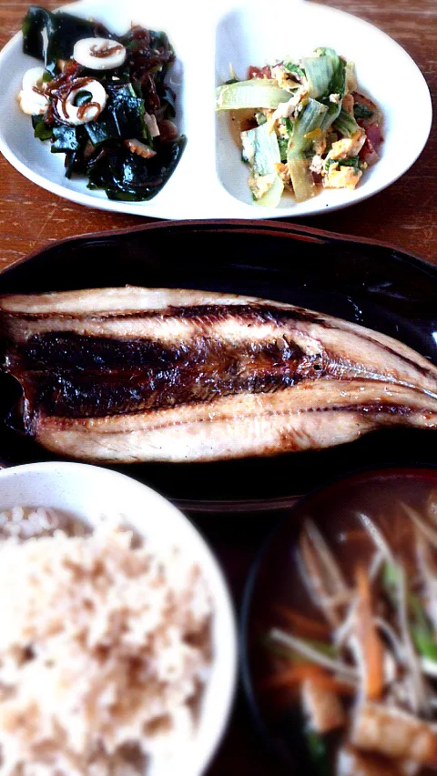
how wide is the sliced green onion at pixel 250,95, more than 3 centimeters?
no
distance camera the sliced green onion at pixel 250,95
37.2 centimeters
